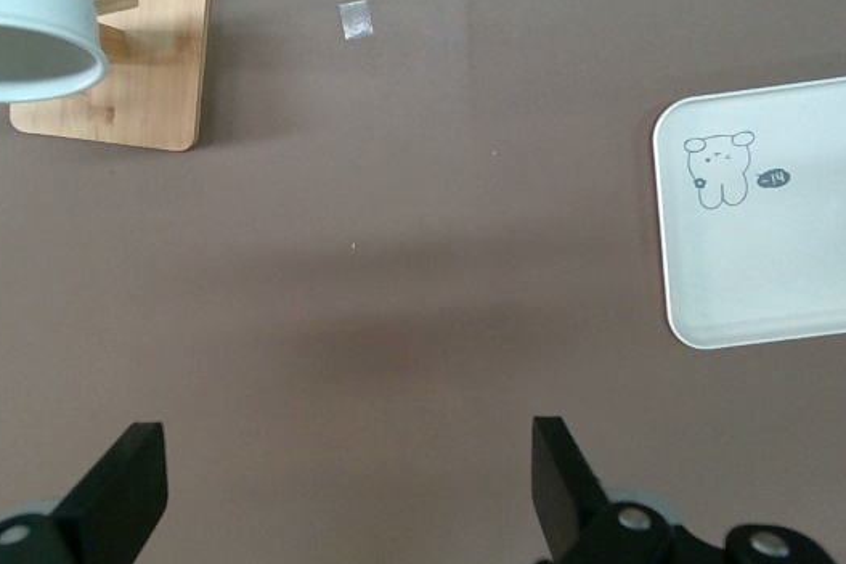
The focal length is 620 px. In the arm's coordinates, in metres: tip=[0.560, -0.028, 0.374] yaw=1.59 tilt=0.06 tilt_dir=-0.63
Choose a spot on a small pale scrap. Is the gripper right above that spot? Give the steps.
Small pale scrap: at (357, 18)
Spot straight below the gripper: (397, 209)
Offset right in the image: about -0.032 m
Offset up in the image: about 0.163 m
Image right, in the arm's axes = (cos(yaw), sin(yaw)) = (cos(1.59), sin(1.59)) = (-0.019, 1.000)
Image up, in the arm's axes = (-sin(yaw), cos(yaw)) = (-1.000, -0.019)
Move = offset right * image right + offset up * image up = -0.032 * (-0.019, 1.000) + 0.163 * (-1.000, -0.019) = (-0.162, -0.035) m
New position = tip + move = (0.560, -0.028) + (-0.162, -0.035) = (0.398, -0.063) m
Distance to move = sqrt((-0.162)^2 + (-0.035)^2) = 0.166 m
Lined up (within 0.02 m)? 0.166 >= 0.02, so no
